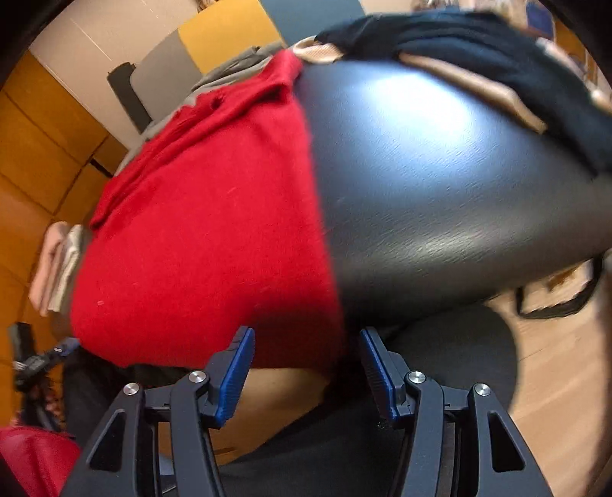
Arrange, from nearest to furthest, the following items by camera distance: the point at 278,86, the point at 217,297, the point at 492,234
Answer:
the point at 492,234 < the point at 217,297 < the point at 278,86

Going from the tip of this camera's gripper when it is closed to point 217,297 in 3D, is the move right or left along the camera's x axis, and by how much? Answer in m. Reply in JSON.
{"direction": "left", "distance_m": 0.057}

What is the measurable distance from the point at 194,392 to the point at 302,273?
0.080 meters

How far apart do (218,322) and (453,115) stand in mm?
239

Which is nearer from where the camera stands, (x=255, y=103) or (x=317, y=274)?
(x=317, y=274)

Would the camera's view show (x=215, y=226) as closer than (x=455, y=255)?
No

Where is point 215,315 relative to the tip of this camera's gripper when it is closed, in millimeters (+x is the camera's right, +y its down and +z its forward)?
(-59, -4, 15)

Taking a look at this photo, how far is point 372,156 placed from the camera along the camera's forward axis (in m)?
0.140

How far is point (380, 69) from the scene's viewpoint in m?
0.202

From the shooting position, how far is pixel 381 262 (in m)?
0.112

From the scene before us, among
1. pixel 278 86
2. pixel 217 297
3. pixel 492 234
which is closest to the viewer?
pixel 492 234

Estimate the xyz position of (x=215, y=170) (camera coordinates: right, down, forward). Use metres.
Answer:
(-0.080, -0.086, 0.190)

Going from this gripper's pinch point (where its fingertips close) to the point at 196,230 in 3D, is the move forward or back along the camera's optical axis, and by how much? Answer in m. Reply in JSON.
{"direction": "forward", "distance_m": 0.038}

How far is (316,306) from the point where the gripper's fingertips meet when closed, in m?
0.016

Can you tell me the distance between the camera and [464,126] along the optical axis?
126mm

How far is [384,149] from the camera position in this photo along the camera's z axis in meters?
0.139

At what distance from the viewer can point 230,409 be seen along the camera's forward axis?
0.070m

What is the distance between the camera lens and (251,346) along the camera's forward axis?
0.107 meters

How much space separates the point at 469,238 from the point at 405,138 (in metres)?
0.086

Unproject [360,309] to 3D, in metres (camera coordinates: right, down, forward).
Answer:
(0.029, 0.023, 0.121)

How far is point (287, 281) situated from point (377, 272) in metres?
0.048

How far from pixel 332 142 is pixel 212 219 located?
0.107 metres

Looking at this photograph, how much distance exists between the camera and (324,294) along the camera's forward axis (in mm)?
121

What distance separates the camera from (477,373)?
3.62 inches

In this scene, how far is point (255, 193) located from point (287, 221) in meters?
0.040

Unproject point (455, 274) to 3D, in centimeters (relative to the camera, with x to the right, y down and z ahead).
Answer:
(7.8, 0.5, 10.5)
